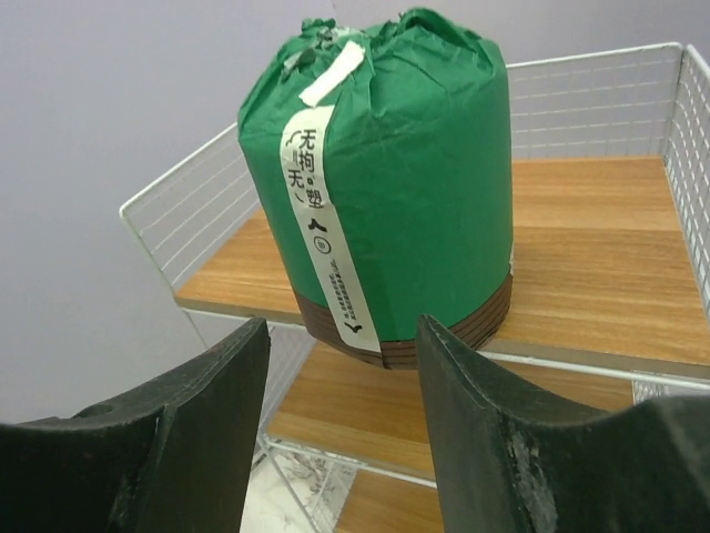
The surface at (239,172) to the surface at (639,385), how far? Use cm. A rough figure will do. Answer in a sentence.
The estimated distance from the surface at (639,385) to the surface at (239,172) is 36 centimeters.
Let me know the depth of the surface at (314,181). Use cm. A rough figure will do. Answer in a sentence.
The estimated depth of the surface at (314,181) from the camera is 14 centimeters.
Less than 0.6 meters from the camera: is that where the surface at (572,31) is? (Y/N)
Y
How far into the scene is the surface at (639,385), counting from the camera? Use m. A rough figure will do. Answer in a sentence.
Measured from the camera, the surface at (639,385) is 0.34 meters away.
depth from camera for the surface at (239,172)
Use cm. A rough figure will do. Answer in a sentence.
Measured from the camera, the surface at (239,172) is 34 centimeters away.
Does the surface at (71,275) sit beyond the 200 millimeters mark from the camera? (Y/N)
Y
